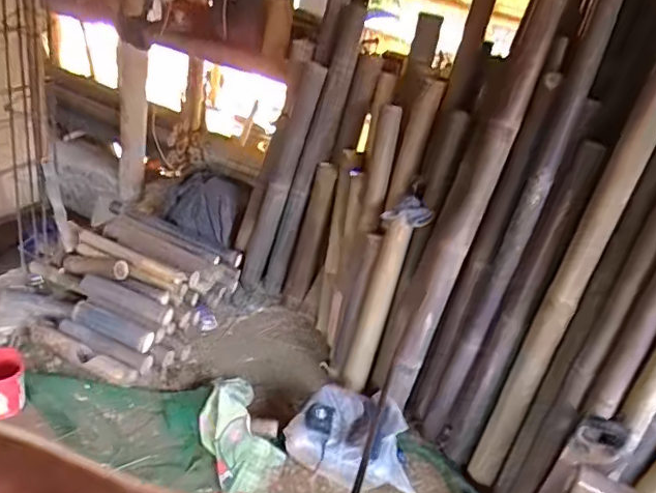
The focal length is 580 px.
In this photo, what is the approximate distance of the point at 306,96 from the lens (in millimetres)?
2101

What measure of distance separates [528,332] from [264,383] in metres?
0.882

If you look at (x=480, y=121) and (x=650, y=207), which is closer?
(x=650, y=207)

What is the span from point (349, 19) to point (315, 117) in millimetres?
373

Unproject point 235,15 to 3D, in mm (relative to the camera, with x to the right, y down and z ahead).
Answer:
(-388, -957, 2407)

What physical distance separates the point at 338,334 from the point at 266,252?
1.591 feet

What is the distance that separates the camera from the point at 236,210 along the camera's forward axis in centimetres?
240.4

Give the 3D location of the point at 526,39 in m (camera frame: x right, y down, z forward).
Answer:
(0.551, -0.577, 1.704)

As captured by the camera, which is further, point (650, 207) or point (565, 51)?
point (565, 51)

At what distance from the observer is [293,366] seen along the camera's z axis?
204.7 centimetres

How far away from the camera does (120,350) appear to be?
71.22 inches

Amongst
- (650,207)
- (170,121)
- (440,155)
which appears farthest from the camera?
(170,121)

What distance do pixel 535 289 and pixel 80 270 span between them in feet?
4.914

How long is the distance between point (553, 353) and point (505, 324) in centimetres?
15.6

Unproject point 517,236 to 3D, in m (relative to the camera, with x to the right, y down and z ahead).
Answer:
(0.537, -0.026, 1.710)

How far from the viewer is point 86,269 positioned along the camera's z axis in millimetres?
1977

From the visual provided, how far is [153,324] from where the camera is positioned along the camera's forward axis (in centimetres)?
185.6

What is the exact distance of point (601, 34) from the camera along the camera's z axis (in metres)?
1.568

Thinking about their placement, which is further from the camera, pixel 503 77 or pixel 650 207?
pixel 503 77

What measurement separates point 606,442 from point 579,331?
0.279 meters

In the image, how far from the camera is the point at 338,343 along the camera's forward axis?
82.25 inches

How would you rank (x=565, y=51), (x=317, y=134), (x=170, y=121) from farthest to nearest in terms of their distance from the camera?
(x=170, y=121) > (x=317, y=134) > (x=565, y=51)

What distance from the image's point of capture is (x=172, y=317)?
1955mm
